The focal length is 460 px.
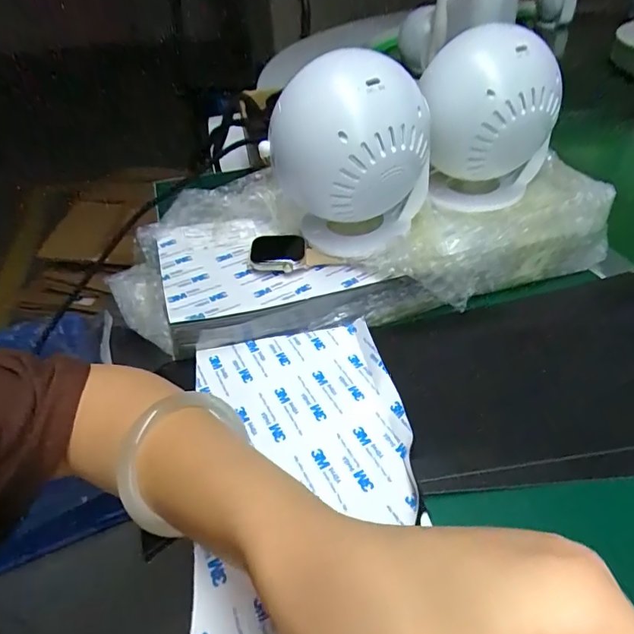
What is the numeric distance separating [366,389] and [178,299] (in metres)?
0.143

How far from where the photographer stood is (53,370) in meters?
0.243

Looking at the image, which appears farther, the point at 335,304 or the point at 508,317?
the point at 508,317

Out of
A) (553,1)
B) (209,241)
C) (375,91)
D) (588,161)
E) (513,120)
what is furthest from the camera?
(553,1)

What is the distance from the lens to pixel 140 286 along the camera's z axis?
354 millimetres

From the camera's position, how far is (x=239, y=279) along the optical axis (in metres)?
0.336

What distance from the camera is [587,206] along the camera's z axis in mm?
342

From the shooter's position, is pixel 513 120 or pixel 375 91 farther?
pixel 513 120

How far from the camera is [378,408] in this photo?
270 mm

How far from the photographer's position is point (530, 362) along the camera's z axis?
384mm

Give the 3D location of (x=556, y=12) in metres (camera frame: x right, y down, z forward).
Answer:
(0.682, -0.869, 1.318)

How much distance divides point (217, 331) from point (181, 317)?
0.026 m

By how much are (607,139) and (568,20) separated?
1.808 feet

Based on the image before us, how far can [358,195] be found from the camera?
0.955 ft

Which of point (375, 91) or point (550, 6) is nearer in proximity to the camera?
point (375, 91)

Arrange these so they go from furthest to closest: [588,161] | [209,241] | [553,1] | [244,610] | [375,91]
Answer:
[553,1], [588,161], [209,241], [375,91], [244,610]

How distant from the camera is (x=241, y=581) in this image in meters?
0.206

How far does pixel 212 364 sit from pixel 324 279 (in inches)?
3.92

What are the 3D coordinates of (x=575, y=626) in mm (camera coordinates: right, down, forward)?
(49, 59, 86)

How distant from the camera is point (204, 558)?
21.4 centimetres

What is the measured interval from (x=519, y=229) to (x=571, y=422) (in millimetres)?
167

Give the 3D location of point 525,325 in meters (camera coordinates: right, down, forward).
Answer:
(0.172, 0.007, 0.377)

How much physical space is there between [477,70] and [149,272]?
0.909ft
